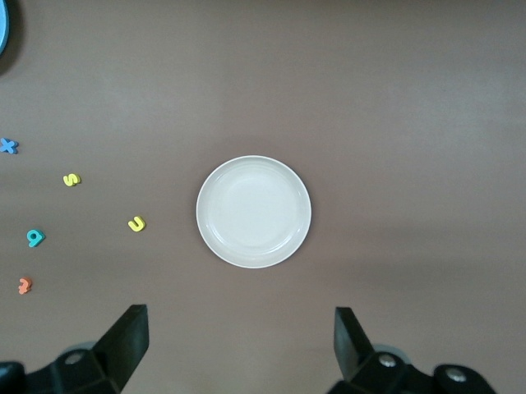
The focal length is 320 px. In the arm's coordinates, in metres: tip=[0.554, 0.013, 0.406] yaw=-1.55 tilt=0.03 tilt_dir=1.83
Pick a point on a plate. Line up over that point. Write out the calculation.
Plate: at (252, 213)
Where the gripper would land: (263, 203)
Error right in the image ≈ -0.019 m
Error up in the image ≈ -0.017 m
Image right, in the arm's axes = (cos(yaw), sin(yaw)) = (cos(-1.55), sin(-1.55)) = (0.021, -1.000)
Image up, in the arm's axes = (-sin(yaw), cos(yaw)) = (1.000, 0.021)
Move = error right × image right + error up × image up = -0.019 × (0.021, -1.000) + (-0.017) × (1.000, 0.021) = (-0.017, 0.019) m
Target = tip + move = (0.554, 0.013) + (-0.017, 0.019) = (0.537, 0.032) m
Length of the move = √((-0.017)² + 0.019²) = 0.025 m
Lined up before moving (within 0.02 m)? 0.025 ≥ 0.02, so no
